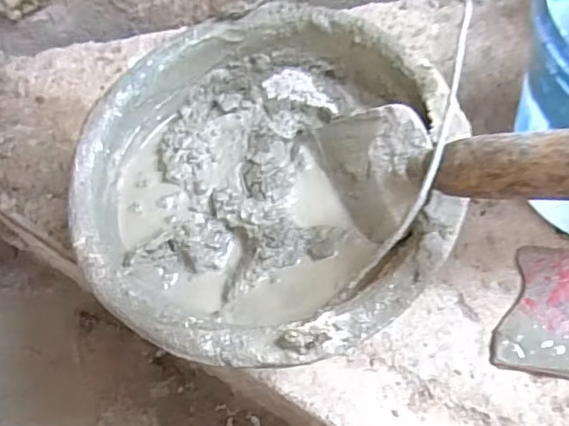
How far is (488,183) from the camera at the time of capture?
10.85 inches

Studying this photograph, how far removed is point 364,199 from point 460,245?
0.16m

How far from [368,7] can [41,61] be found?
356mm

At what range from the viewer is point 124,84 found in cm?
41.6

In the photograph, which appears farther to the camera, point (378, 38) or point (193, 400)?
point (193, 400)

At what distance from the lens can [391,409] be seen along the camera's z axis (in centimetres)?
46.1

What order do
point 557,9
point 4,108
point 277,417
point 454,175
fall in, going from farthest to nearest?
point 277,417 > point 4,108 > point 557,9 > point 454,175

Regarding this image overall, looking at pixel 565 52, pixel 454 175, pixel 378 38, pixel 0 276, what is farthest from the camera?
pixel 0 276

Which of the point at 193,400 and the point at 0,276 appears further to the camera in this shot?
the point at 0,276

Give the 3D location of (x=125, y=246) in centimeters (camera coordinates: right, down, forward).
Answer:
(-10.5, 2.2, 39.7)

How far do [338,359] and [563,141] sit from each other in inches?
11.46

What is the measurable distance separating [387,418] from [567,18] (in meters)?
0.36

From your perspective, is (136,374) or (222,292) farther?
(136,374)

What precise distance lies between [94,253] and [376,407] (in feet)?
0.81

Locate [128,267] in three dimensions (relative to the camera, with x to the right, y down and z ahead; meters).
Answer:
(-0.097, 0.034, 0.372)

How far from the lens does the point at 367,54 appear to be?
0.41 metres

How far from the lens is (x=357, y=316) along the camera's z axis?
326 millimetres

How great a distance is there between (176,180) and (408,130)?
0.537 ft

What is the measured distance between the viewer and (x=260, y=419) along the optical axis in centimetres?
67.9

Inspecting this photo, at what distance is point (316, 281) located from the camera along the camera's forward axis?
1.256 feet

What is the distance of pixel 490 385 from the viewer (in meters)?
0.45

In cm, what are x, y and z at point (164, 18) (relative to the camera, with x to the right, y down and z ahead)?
(-15.7, -25.5, 78.2)

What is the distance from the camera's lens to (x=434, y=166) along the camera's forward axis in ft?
0.93
